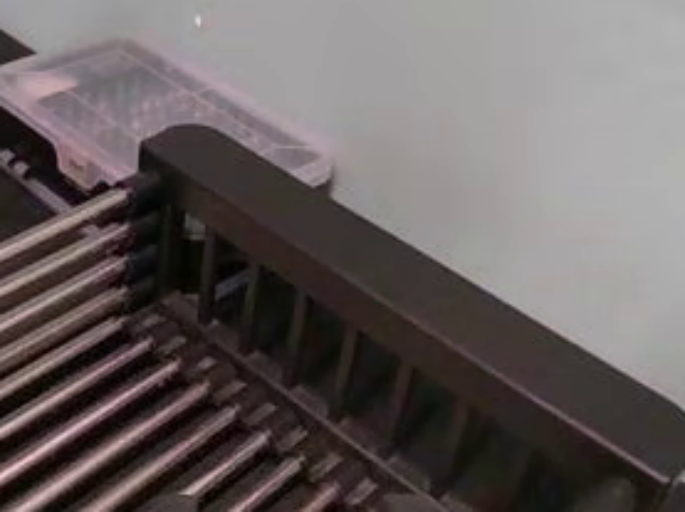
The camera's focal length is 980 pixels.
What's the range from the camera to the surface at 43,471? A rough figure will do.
The camera is separated from the surface at 43,471 by 34 cm.
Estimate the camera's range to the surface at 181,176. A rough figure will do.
The camera is separated from the surface at 181,176 by 36 cm.
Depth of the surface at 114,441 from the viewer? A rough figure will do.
In camera coordinates, the surface at 114,441 has a depth of 34 cm.
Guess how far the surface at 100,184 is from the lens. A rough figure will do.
From the lens, the surface at 100,184 is about 43 cm away.
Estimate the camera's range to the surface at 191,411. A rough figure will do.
The distance between the lens and the surface at 191,411 is 37 cm.
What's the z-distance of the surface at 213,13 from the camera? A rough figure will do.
From where the picture was taken, the surface at 213,13 is about 48 cm away.
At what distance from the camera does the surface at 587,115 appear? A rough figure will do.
From the look of it, the surface at 587,115 is 36 cm from the camera.
